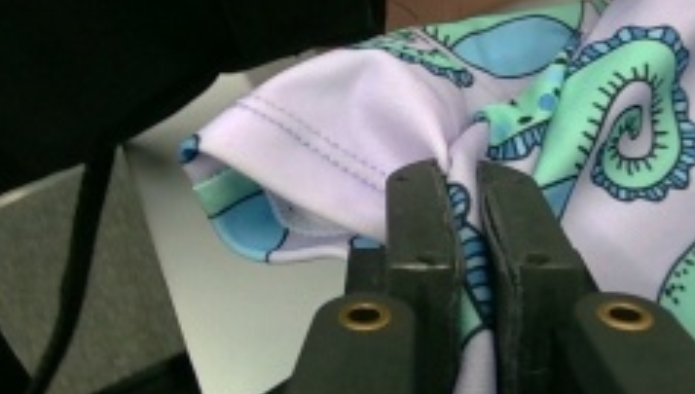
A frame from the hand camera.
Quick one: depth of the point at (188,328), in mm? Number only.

205

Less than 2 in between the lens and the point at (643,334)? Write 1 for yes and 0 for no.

0

